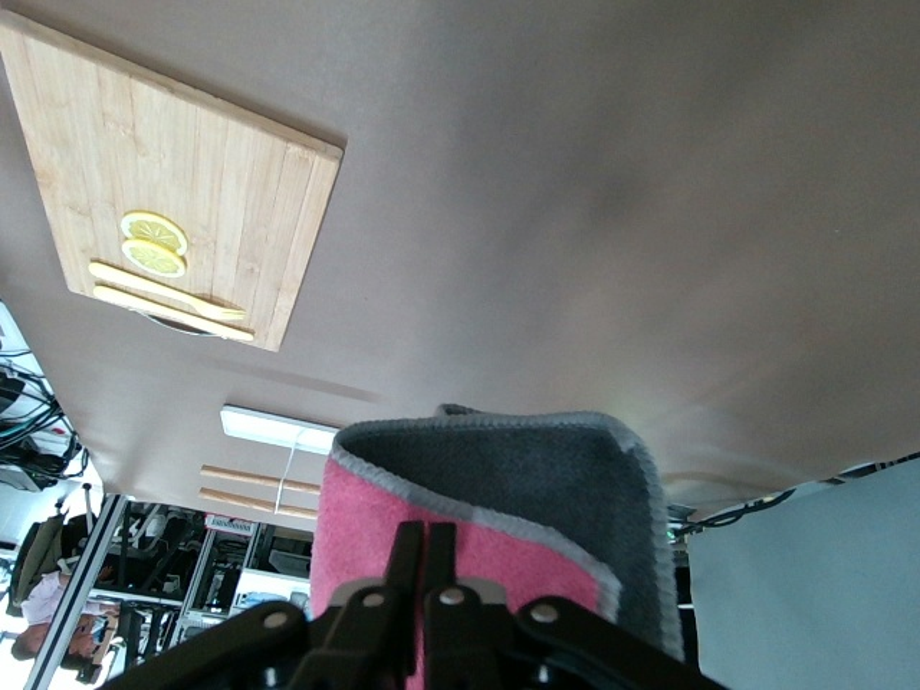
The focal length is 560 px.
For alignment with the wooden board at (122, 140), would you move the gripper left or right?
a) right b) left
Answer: b)
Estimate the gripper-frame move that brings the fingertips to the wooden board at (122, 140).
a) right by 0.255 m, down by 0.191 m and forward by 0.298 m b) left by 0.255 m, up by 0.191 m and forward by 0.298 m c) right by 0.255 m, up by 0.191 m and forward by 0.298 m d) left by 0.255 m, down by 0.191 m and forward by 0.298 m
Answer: b)
